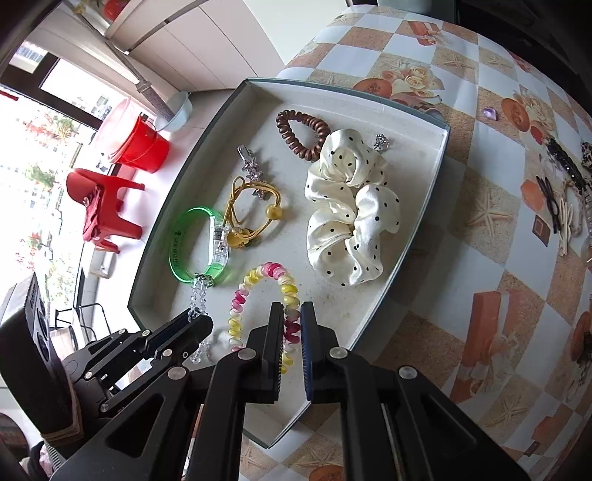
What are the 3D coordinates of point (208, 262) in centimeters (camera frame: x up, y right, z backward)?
(-0.9, -7.2, -19.3)

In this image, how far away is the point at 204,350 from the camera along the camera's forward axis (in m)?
0.20

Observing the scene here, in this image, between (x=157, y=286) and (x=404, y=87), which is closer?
(x=404, y=87)

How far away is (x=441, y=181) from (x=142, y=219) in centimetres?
149.2

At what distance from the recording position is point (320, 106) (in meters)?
0.19

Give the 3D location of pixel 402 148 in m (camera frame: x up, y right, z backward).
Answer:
(0.088, 0.095, -0.161)

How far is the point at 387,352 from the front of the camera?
148 mm

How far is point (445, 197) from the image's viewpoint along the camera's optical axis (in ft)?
0.48

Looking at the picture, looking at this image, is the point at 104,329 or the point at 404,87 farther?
the point at 104,329

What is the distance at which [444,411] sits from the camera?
1.73 inches

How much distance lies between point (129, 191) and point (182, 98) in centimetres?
76.5

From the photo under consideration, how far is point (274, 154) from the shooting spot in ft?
0.66

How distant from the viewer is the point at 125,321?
1.17 metres

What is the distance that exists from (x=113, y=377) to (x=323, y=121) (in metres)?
0.27

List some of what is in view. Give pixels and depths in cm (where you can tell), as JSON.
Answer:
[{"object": "strand", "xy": [197, 292]}, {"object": "star clip", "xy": [251, 166], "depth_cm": 19.6}, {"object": "yellow bead elastic", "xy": [251, 214], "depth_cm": 19.9}, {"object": "shallow grey tray", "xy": [414, 221]}, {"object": "brown spiral tie", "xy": [303, 136]}, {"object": "white polka-dot scrunchie", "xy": [352, 211], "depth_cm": 14.8}]

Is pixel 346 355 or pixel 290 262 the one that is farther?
pixel 290 262

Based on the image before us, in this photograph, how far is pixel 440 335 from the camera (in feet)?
0.44

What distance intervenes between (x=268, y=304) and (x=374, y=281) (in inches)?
3.39
